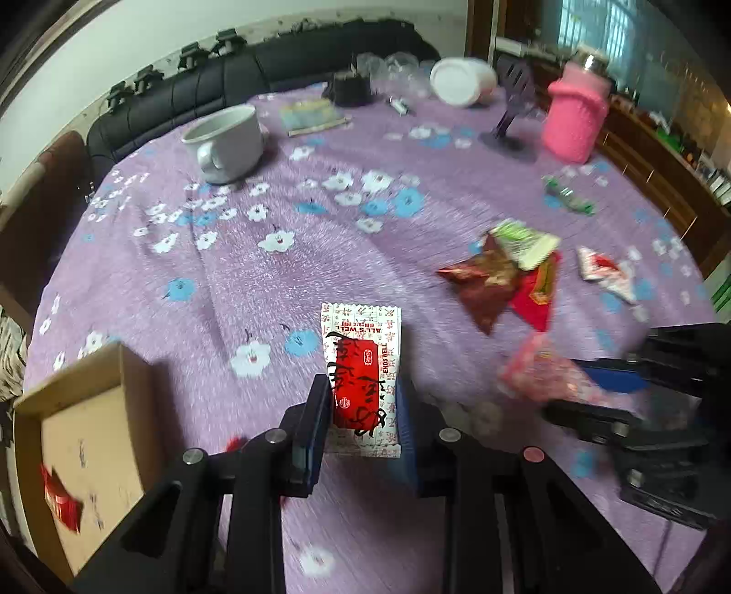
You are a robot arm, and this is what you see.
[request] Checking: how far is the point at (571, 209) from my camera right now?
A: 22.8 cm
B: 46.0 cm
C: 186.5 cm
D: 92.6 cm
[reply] A
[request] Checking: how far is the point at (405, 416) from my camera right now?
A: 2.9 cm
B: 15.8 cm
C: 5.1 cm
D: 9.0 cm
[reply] D
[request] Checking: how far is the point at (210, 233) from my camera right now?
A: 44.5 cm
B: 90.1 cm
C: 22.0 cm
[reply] C
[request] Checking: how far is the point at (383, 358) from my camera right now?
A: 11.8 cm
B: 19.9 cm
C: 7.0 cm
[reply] A
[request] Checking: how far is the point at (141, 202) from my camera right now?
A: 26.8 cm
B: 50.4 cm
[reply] A
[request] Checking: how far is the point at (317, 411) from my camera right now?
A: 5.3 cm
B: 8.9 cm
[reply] B
